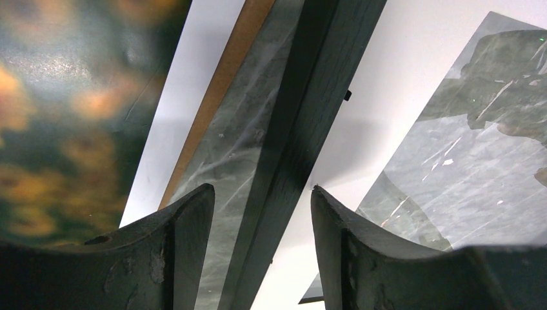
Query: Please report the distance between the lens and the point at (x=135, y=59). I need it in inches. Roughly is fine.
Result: 4 inches
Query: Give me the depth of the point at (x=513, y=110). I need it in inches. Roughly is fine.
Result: 7 inches
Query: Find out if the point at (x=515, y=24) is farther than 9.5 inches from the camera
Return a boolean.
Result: False
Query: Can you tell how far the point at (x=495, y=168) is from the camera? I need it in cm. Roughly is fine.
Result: 22 centimetres
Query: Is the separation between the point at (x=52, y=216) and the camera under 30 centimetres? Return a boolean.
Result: True
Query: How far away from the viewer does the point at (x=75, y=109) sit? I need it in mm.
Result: 113 millimetres
